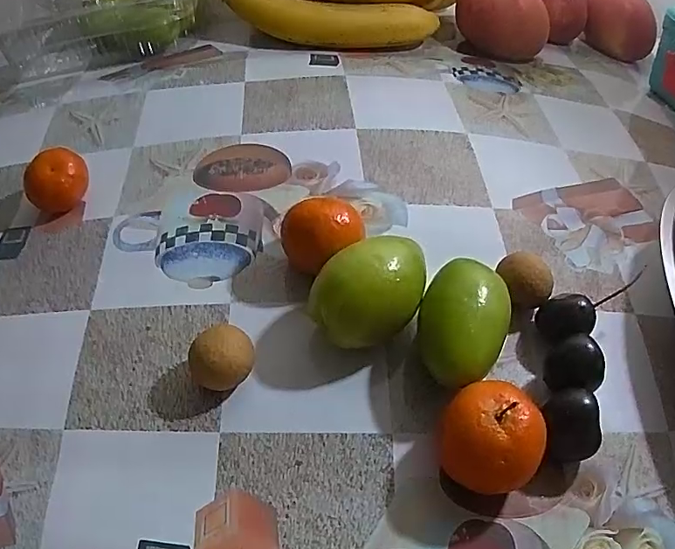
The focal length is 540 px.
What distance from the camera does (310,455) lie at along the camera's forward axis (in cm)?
19.1

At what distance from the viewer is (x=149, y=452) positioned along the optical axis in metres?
0.187

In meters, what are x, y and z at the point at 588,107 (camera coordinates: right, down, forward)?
(0.189, -0.131, 0.357)

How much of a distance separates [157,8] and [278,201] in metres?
0.213

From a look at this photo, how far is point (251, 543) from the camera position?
0.547ft

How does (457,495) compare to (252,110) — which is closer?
(457,495)

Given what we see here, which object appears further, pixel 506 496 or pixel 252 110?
pixel 252 110

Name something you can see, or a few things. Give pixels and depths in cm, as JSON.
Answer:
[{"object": "patterned tablecloth", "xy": [115, 458], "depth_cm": 18.4}]

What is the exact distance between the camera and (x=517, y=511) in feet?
0.590

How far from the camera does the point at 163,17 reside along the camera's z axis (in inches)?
14.36

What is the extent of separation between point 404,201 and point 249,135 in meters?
0.100

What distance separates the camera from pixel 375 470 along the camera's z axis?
0.617ft

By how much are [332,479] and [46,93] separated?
0.356 metres

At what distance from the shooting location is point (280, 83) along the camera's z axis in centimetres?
34.5

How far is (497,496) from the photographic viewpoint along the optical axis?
0.601ft

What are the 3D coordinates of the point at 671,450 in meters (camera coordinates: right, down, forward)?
(0.154, 0.064, 0.198)

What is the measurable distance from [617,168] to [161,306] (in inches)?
11.41

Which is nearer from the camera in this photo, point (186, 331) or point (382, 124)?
point (186, 331)
